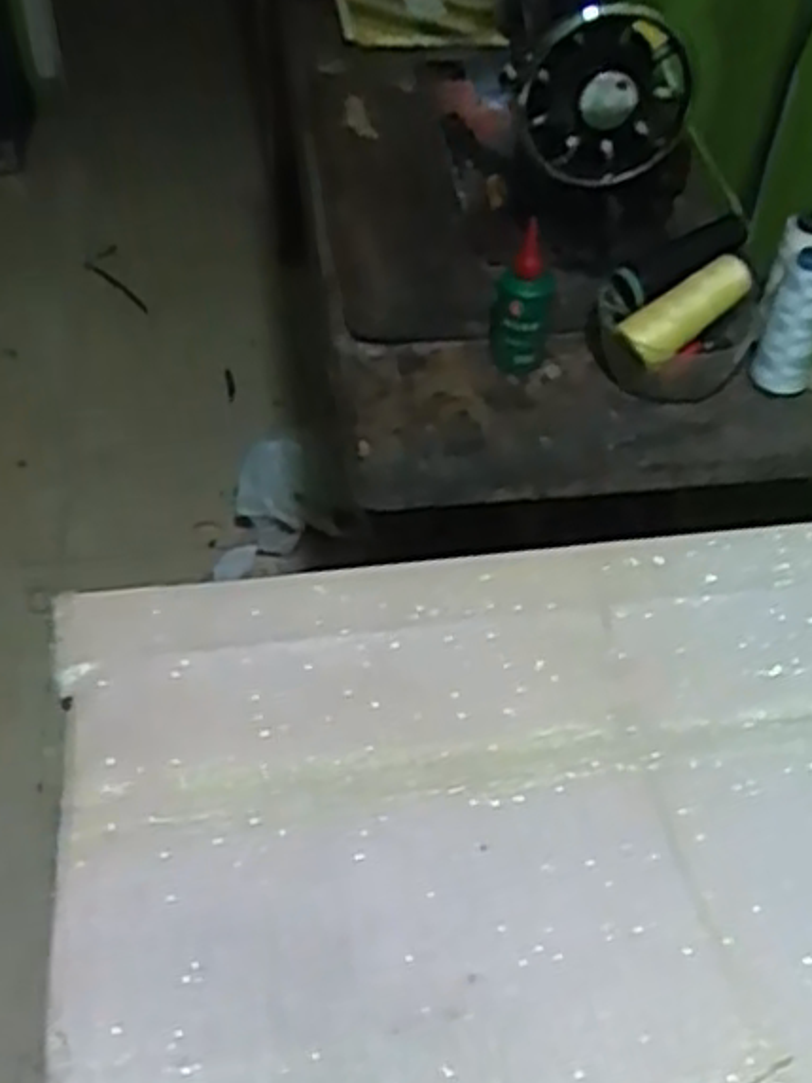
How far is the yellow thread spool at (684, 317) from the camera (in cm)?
88.8
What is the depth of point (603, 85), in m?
0.862
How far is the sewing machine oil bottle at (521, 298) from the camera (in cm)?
89.7
